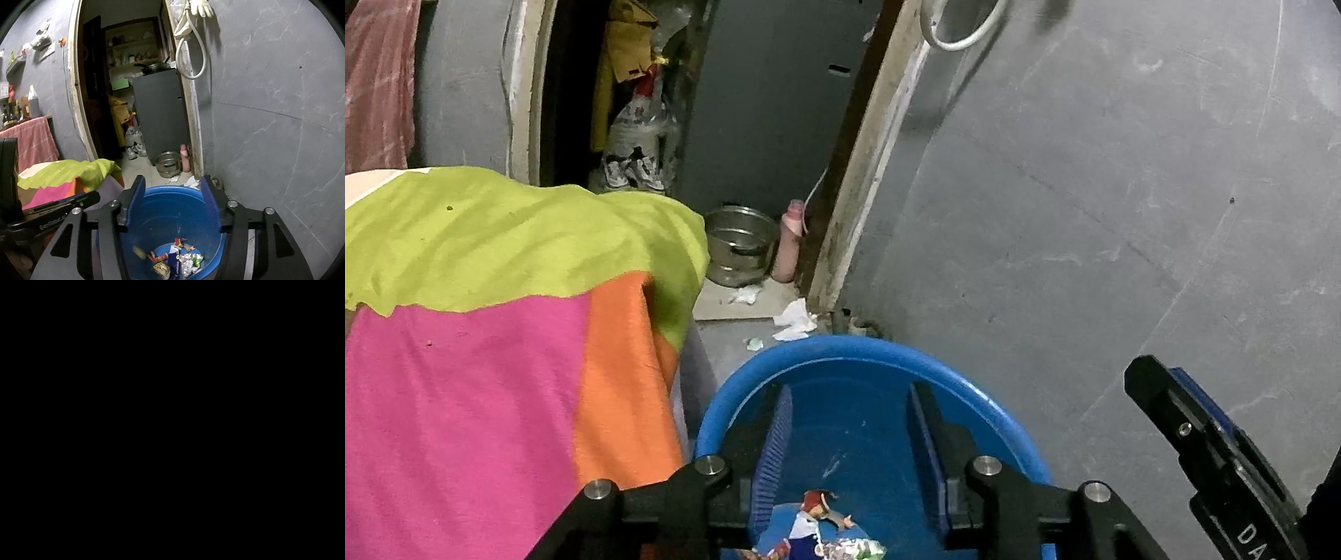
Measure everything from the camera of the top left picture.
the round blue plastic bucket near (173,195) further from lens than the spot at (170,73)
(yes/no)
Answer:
no
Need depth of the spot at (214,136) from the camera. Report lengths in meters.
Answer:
It's about 0.835 meters away.
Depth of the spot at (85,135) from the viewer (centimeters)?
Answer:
The camera is 72.0 centimeters from the spot at (85,135).
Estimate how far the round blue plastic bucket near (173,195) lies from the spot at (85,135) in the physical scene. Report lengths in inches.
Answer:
Around 27.5 inches.
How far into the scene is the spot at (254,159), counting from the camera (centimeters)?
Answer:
The depth is 47.2 centimeters.
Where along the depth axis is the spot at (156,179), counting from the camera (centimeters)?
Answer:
107.4 centimeters from the camera.
